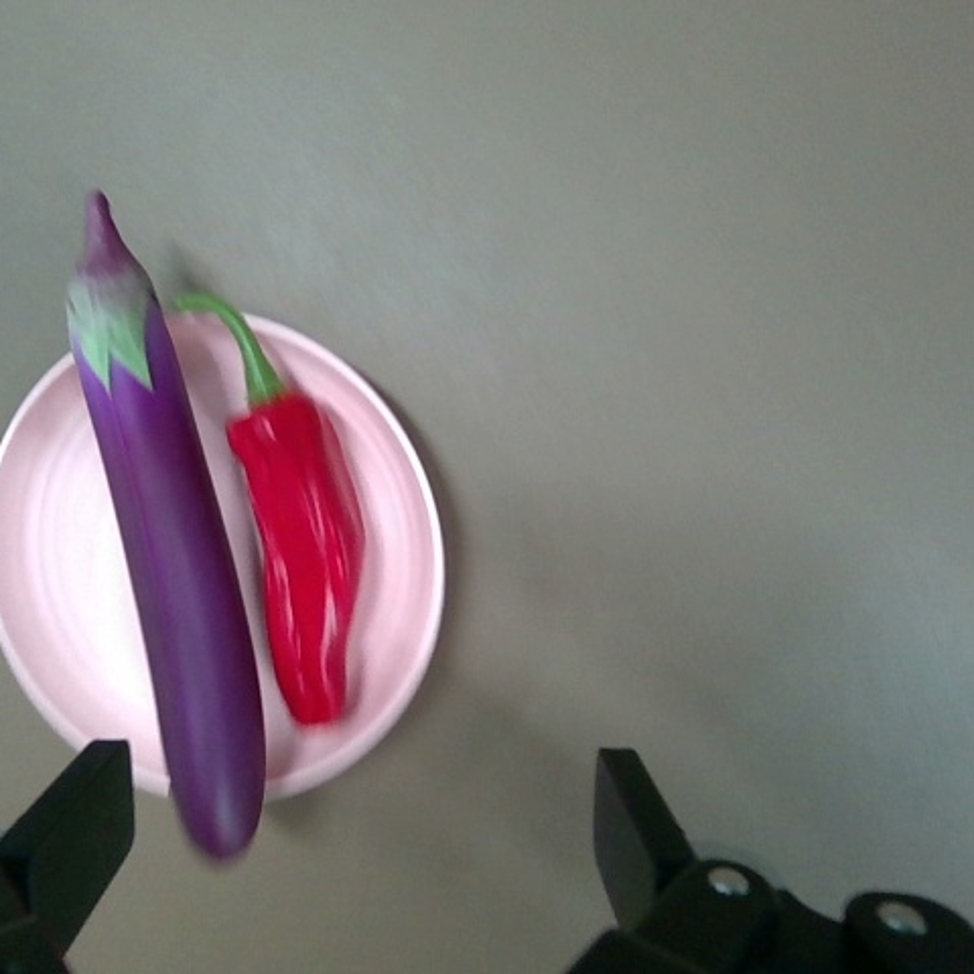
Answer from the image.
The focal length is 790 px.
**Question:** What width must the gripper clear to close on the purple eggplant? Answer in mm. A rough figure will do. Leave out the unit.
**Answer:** 37

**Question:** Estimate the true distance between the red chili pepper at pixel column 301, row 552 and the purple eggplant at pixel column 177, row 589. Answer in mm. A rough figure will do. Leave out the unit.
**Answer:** 47

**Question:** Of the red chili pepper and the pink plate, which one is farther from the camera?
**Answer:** pink plate

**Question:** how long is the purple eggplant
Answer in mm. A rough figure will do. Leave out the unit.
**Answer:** 252

